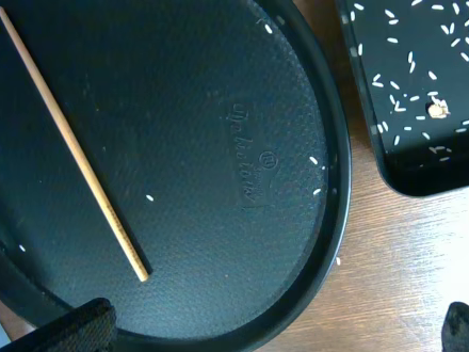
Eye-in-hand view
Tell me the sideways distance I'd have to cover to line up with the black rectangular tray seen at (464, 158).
Approximately 129 mm to the right.
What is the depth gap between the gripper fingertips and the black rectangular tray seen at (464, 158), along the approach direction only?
Estimated 157 mm.
